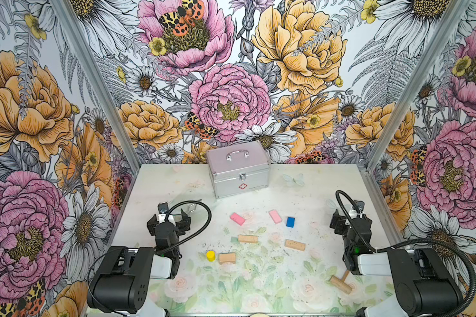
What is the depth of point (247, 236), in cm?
98.0
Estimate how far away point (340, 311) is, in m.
0.814
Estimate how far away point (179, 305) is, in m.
0.816
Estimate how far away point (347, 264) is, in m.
0.737
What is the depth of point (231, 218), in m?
1.028
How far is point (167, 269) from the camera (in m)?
0.674
